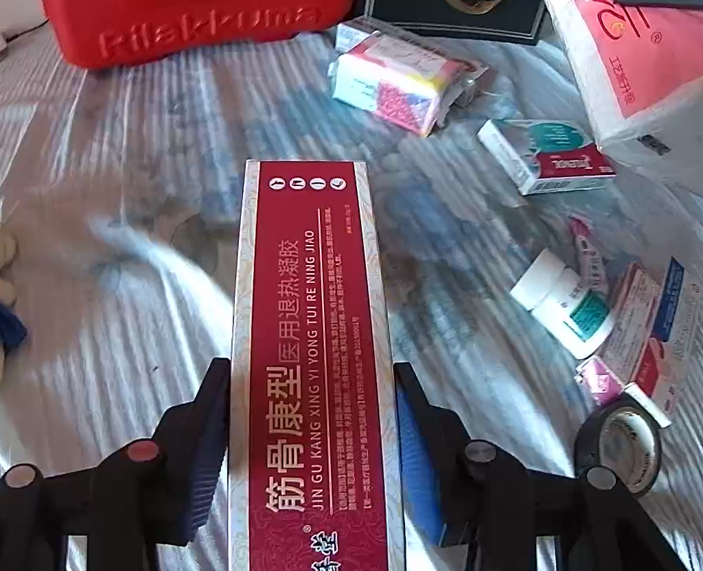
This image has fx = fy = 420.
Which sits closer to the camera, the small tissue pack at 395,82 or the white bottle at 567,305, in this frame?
the white bottle
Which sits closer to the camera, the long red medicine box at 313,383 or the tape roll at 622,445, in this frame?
the long red medicine box
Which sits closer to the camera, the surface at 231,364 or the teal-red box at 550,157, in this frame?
the surface at 231,364
